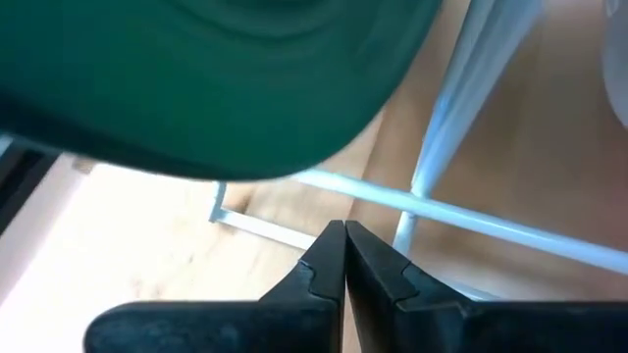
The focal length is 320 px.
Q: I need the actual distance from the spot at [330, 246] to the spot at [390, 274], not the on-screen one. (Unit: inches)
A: 0.8
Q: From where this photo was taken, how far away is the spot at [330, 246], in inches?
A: 3.3
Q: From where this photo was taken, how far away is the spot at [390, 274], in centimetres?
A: 6.9
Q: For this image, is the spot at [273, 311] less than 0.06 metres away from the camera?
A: Yes
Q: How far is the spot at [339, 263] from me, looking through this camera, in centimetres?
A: 7.3
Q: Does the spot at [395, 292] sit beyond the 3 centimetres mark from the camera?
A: Yes
